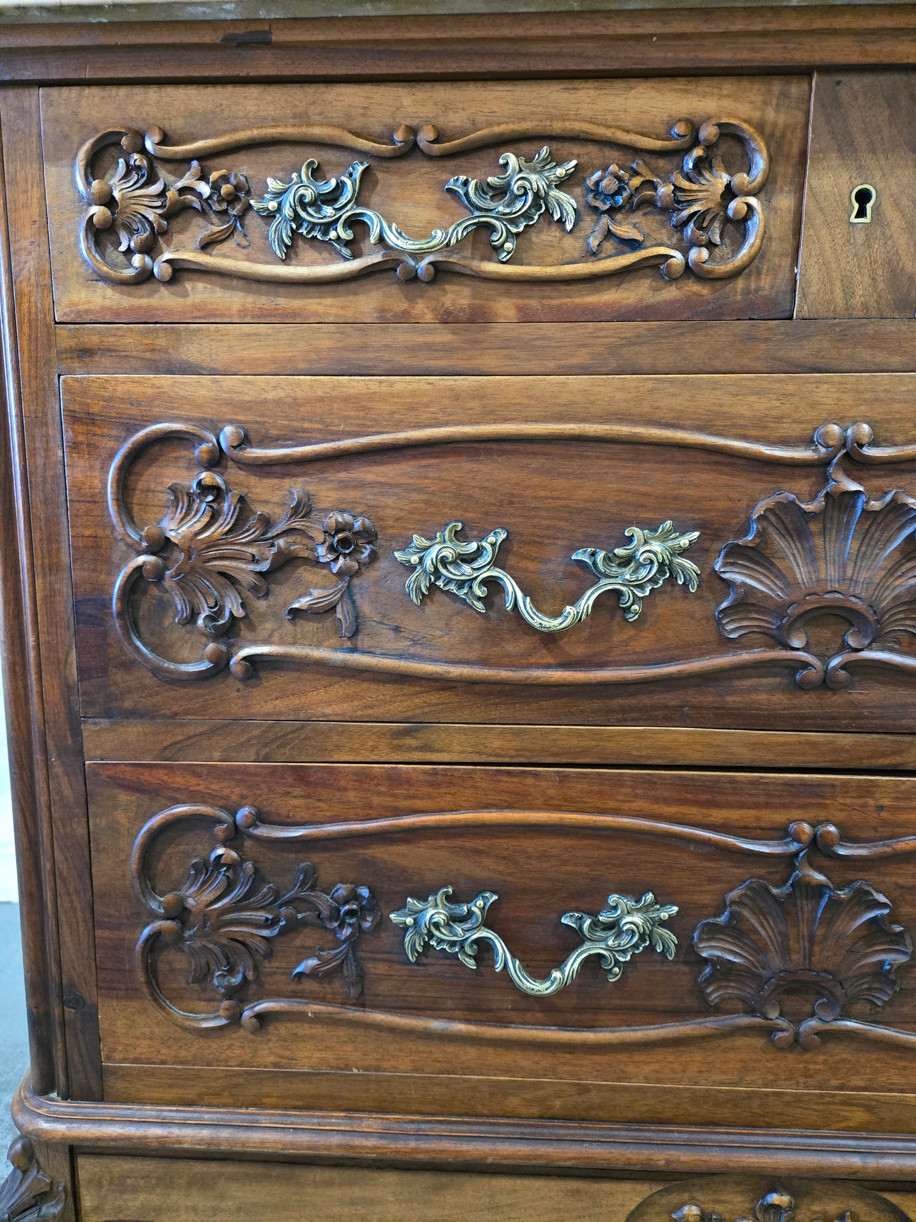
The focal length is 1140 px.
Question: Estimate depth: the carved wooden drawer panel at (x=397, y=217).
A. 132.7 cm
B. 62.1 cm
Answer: B

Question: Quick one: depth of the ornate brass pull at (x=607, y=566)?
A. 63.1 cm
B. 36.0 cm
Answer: A

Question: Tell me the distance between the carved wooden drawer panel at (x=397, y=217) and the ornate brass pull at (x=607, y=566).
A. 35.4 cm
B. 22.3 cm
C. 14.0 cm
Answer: B

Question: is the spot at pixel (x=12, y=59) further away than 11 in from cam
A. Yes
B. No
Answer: A

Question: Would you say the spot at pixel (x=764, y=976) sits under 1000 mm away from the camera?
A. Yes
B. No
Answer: A

